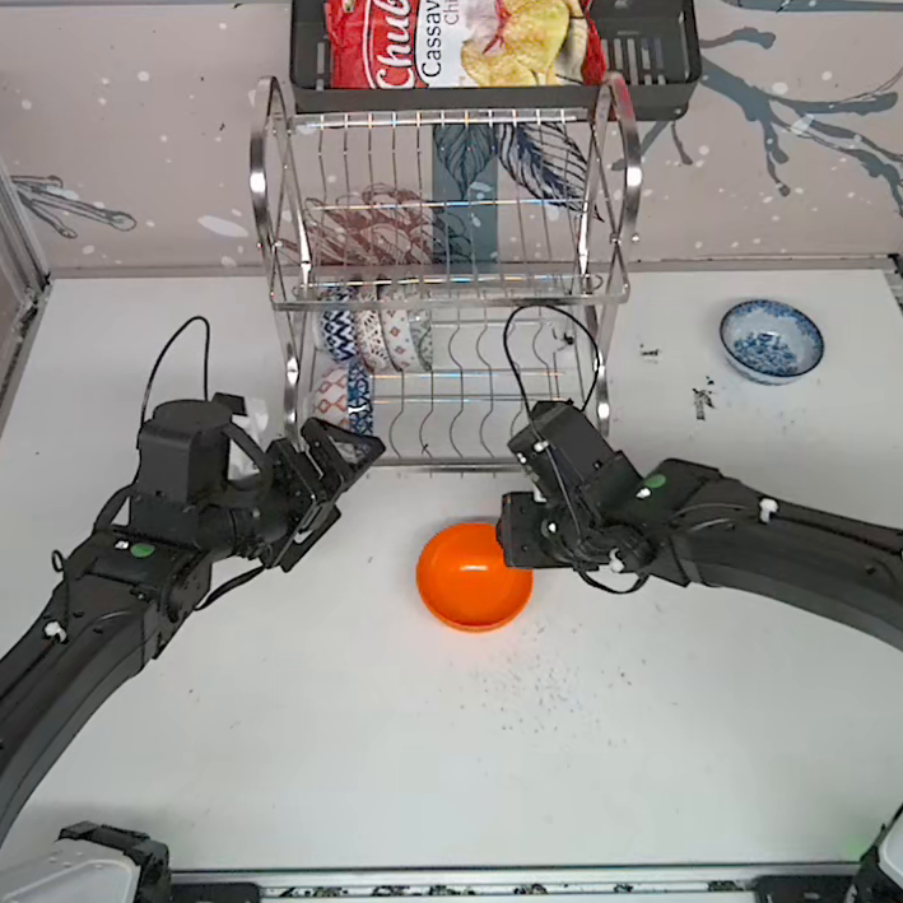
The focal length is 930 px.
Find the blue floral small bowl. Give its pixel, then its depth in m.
(766, 339), 1.146 m
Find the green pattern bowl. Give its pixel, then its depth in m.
(424, 333), 1.113 m
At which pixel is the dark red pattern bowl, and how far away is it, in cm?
(371, 326), 100.5 cm
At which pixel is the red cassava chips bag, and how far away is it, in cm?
(455, 13), 90.3 cm
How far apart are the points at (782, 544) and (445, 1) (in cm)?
59.9
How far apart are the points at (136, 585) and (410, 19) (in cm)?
59.5
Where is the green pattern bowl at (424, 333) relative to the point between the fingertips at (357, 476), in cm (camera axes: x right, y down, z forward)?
6.0, -13.4, 27.7
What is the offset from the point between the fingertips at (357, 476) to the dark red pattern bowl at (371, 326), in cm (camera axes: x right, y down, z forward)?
0.3, -13.9, 16.9
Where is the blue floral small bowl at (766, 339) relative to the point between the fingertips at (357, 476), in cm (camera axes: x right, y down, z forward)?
48.2, -12.7, 31.0
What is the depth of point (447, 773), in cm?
83.7
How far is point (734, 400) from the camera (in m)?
1.103
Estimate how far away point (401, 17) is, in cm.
90.6
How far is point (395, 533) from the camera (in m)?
0.976
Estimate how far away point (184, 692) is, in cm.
88.0
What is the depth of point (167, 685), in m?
0.879
